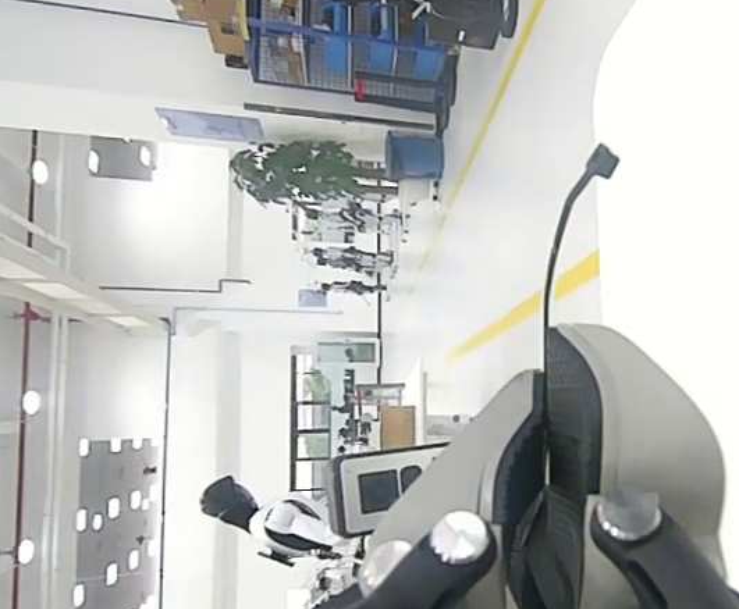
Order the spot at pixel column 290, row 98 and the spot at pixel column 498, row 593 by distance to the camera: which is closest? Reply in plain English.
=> I'd say the spot at pixel column 498, row 593.
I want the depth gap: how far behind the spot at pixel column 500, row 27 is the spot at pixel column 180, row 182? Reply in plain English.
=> Close to 374 cm.
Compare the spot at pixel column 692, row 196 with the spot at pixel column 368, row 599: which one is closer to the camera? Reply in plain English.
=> The nearer one is the spot at pixel column 368, row 599.
